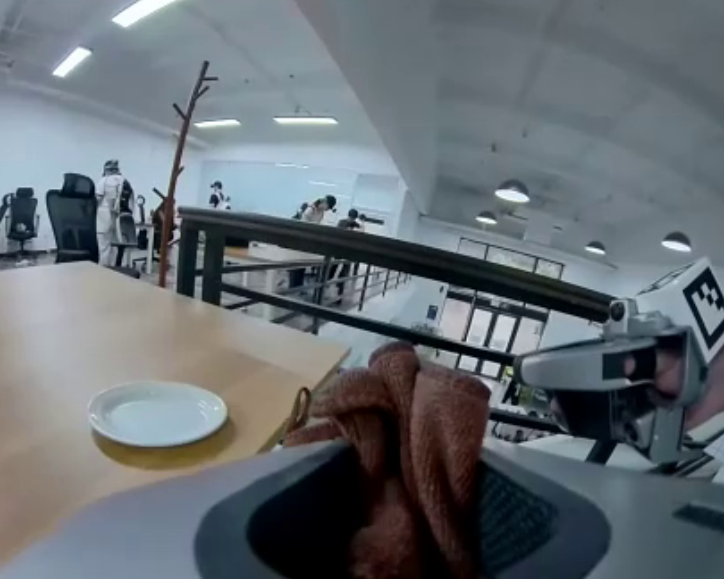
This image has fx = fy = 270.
- Estimate the depth separation of the point at column 585, row 310 relative to the plate seen at column 158, row 411. (Unit: cm) Digits only.
= 24.0
- Find the cloth. Give the pixel, then the depth in cm.
= column 406, row 461, 8.2 cm
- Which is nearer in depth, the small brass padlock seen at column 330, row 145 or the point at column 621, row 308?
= not in view
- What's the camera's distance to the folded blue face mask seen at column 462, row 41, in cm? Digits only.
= not visible
